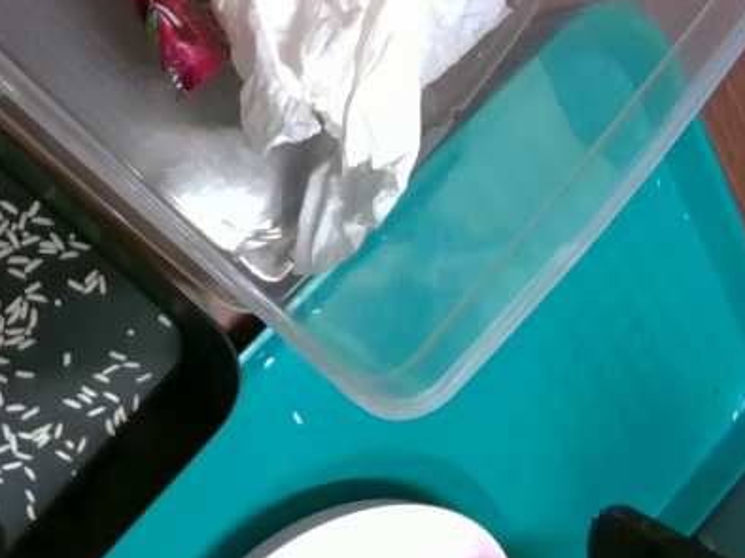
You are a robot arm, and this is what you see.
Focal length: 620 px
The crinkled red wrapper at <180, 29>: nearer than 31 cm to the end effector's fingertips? Yes
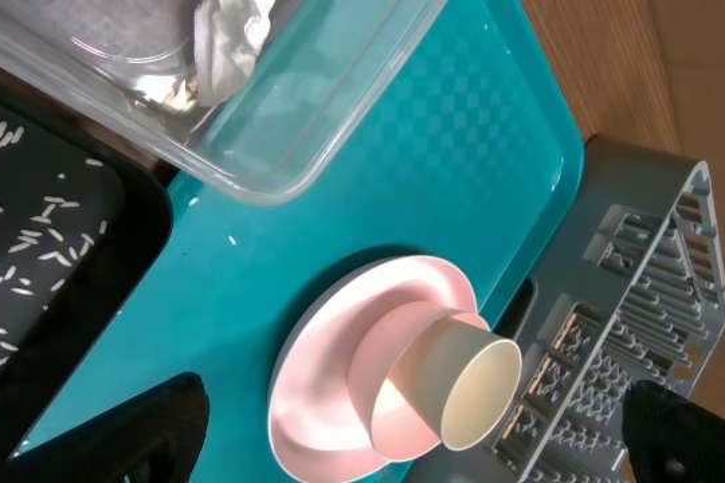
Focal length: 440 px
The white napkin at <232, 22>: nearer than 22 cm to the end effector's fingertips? Yes
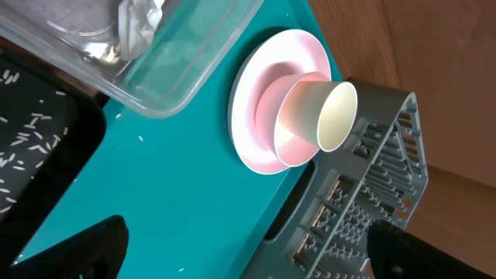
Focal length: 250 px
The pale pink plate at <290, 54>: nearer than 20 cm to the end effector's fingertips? No
